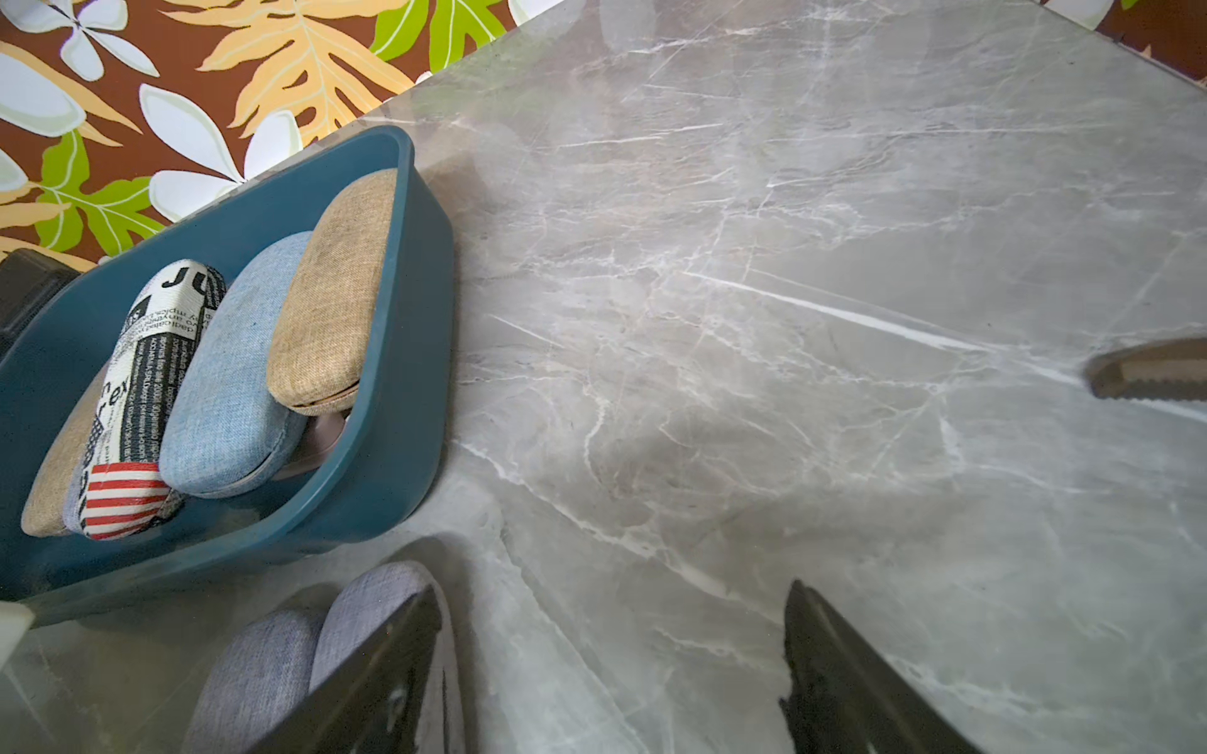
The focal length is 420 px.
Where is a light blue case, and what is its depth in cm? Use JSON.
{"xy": [232, 435], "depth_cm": 19.4}
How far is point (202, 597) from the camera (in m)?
0.25
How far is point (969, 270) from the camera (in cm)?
18.6
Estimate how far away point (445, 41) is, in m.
0.47
